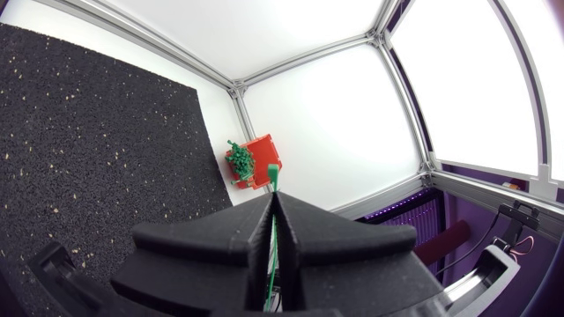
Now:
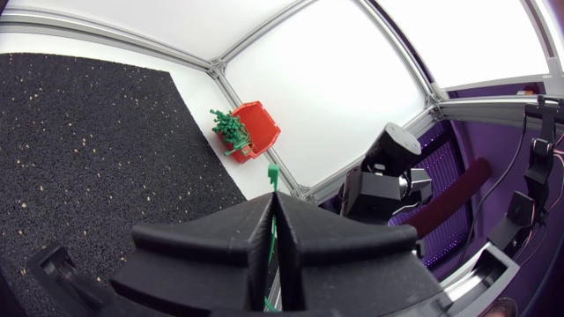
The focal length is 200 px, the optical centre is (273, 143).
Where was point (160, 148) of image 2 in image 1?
[180, 169]
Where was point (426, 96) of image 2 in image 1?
[421, 162]
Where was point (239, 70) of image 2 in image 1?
[259, 97]
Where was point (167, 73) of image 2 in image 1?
[194, 90]
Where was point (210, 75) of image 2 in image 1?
[229, 94]
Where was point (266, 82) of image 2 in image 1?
[280, 115]
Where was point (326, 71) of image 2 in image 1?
[337, 120]
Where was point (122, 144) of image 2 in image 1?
[150, 162]
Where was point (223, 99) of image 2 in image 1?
[236, 121]
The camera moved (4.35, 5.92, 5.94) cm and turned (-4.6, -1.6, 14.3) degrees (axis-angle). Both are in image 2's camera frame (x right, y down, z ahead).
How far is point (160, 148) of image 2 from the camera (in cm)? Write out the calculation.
Match in image 1: (180, 169)
Lens distortion: too large to triangulate
Depth by eye ≈ 33.2 cm
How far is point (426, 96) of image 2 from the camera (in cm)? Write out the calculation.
Match in image 1: (421, 162)
Lens distortion: too large to triangulate
Depth by eye ≈ 68.0 cm
